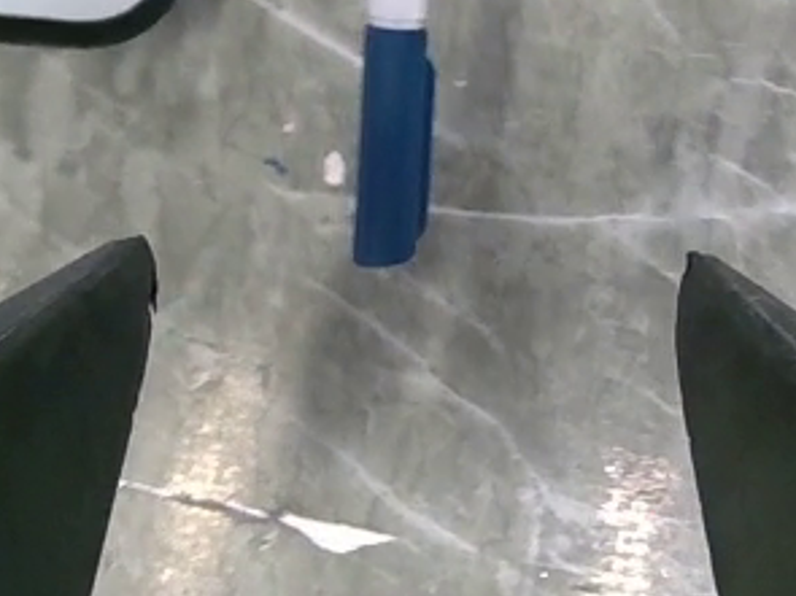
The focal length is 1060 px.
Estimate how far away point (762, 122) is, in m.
0.267
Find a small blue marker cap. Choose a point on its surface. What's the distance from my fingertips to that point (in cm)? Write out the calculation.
Where the fingertips would meet: at (415, 275), depth ≈ 14.9 cm
Small blue marker cap: at (398, 103), depth ≈ 17.7 cm
Forward = object depth − fingertip depth = 17.7 − 14.9 = 2.8 cm
Right of the fingertips ≈ -0.4 cm
Down from the fingertips ≈ -2.5 cm
Total distance = √(forward² + right² + down²) = √(2.8² + (-0.4)² + (-2.5)²) = 3.8 cm
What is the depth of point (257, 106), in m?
0.264
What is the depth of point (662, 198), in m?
0.264
